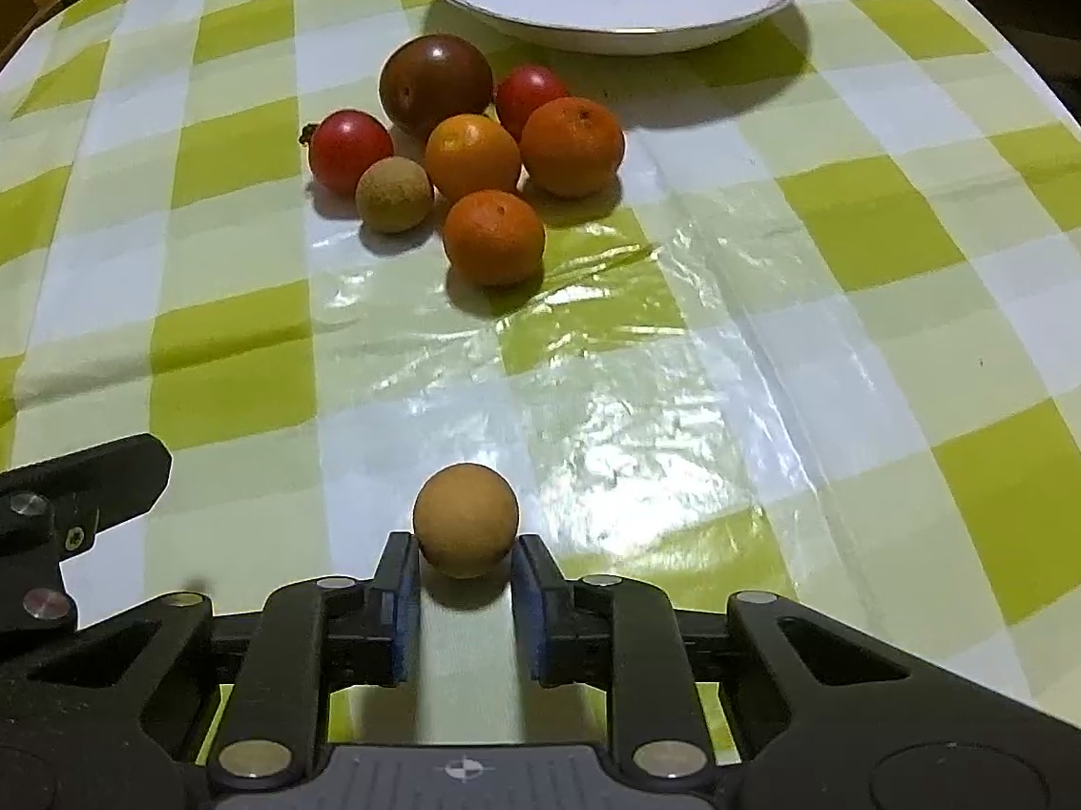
- In image coordinates where y increases downward, which object has the bigger y value: the small tan round fruit at (x=467, y=521) or the tan longan at (x=395, y=195)?
- the small tan round fruit
- Which has less clearance from the photo's top edge, the dark red plum at (x=436, y=85) or the small tan round fruit at (x=467, y=521)?
- the dark red plum
- If the camera may only move in a straight line, which of the small tan round fruit at (x=467, y=521) or the dark red plum at (x=436, y=85) is the shorter trip to bump?
- the small tan round fruit
- Sorting items by how far they are from the camera, farthest first, does the small tan round fruit at (x=467, y=521) come after the tan longan at (x=395, y=195)?
- yes
